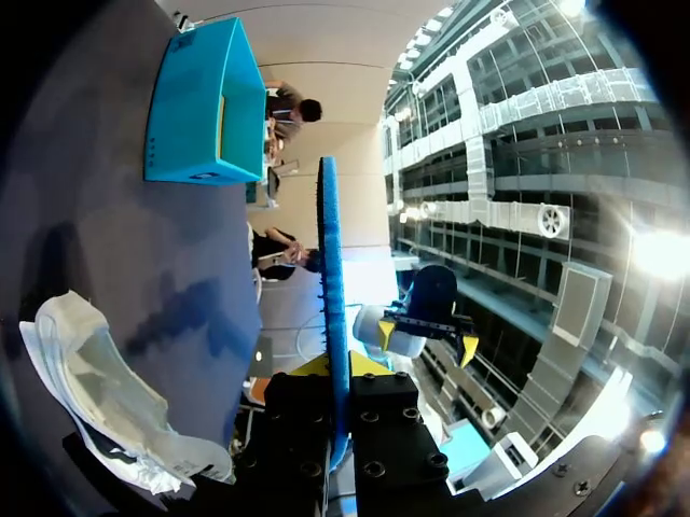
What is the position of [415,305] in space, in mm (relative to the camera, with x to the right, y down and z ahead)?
(109, 61, 325)

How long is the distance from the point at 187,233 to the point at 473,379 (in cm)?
571.3

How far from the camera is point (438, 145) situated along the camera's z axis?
4.256m

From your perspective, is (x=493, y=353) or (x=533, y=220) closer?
(x=533, y=220)

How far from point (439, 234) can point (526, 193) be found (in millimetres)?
2848

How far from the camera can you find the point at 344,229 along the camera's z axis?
236.8 centimetres

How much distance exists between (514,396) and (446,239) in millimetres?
4158

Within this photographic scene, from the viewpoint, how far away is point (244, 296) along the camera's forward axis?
0.816 meters

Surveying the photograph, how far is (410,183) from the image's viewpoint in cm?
606.3

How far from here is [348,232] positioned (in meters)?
2.380

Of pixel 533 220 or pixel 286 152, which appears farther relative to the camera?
pixel 533 220

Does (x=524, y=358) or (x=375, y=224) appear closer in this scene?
(x=375, y=224)

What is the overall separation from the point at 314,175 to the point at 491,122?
10.521ft

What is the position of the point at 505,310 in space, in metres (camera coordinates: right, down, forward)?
(3.137, 0.899, 3.533)

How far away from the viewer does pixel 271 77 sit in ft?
5.176

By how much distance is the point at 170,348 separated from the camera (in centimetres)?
30.2

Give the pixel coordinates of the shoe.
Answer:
(98, 399)

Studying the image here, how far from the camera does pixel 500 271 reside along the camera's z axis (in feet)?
12.867

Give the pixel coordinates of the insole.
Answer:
(328, 290)
